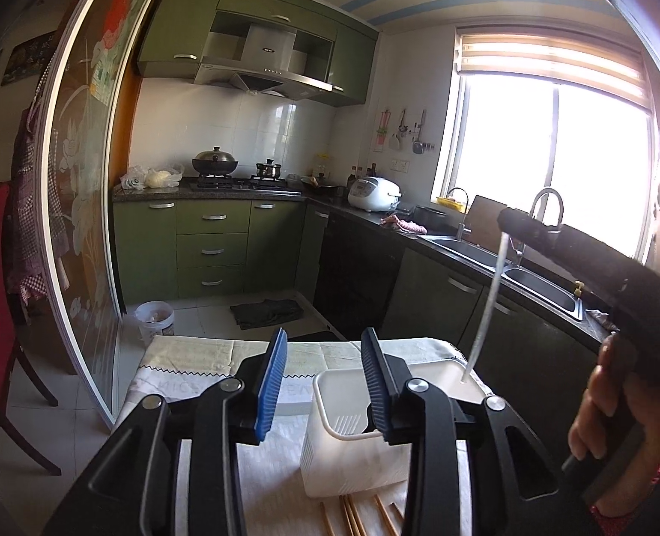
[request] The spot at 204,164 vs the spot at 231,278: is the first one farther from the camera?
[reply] No
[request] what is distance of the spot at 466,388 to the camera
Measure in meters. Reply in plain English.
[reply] Roughly 0.197 m from the viewpoint.
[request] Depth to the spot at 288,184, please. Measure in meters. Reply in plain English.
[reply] Roughly 2.030 m.
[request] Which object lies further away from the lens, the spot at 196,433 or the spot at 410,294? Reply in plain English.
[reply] The spot at 410,294 is farther.
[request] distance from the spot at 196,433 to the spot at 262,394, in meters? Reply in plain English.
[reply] approx 0.026 m
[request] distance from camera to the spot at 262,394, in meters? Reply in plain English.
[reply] That's 0.076 m.
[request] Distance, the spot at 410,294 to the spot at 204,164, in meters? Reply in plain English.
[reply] About 1.421 m.
